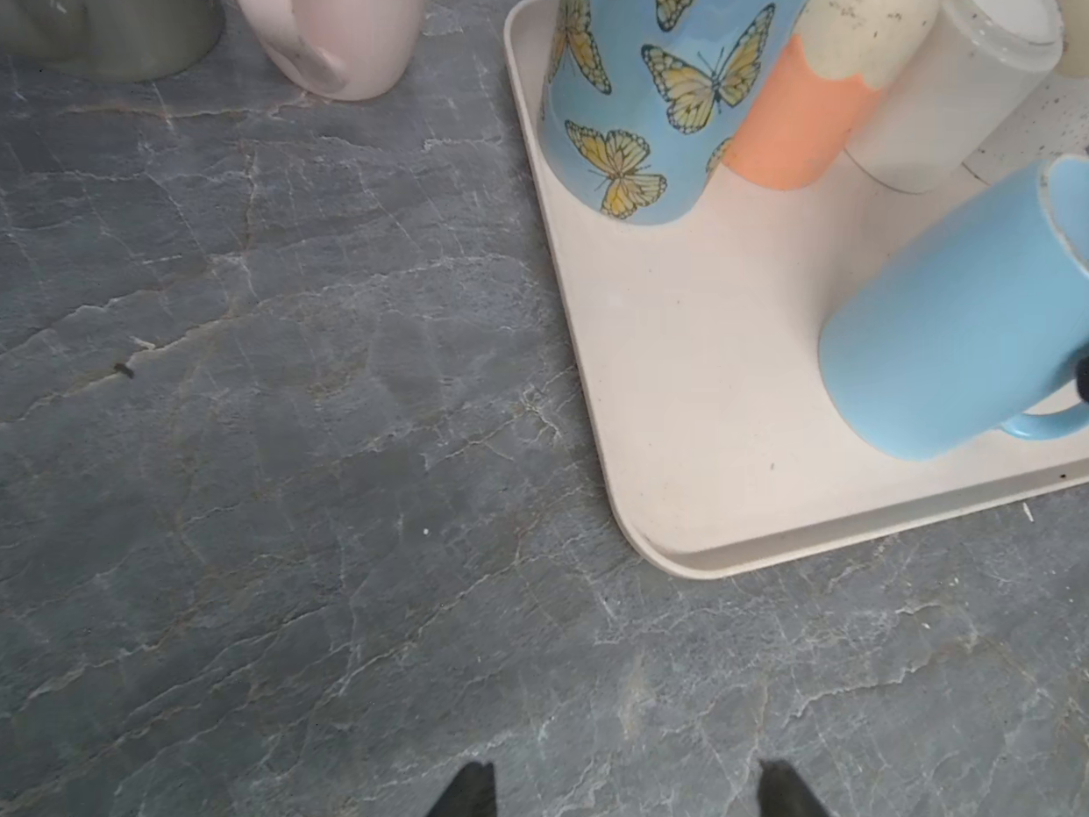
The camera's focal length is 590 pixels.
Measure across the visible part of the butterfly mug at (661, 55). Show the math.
Physical size ≈ 8.0 cm
Endpoints: (553, 36), (766, 74)
Size in pixels = sqrt((766 - 553)^2 + (74 - 36)^2) = 216 px
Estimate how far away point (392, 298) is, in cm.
22.4
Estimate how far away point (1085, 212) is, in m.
0.20
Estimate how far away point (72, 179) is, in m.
0.20
